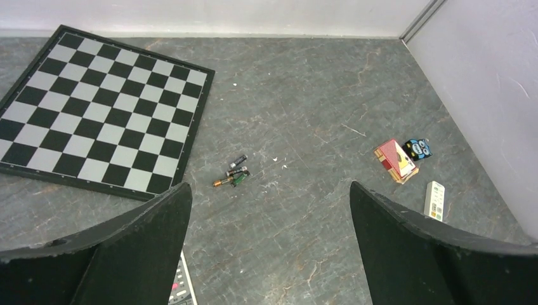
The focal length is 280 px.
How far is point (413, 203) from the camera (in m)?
0.635
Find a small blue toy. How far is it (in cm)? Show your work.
Position in the image: (415, 147)
Endpoints: (412, 139), (420, 159)
Size in the image = √((420 − 412)² + (159 − 139)²) = 22 px
Real size ≈ 5.4 cm
Depth = focal length × real size / size in the image = 280 × 5.4 / 22 = 68.7 cm
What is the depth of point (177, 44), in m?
0.638
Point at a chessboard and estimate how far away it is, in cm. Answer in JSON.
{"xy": [103, 103], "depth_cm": 50.1}
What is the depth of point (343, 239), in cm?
54.4
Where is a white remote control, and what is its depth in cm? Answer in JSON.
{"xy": [434, 206], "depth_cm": 62.4}
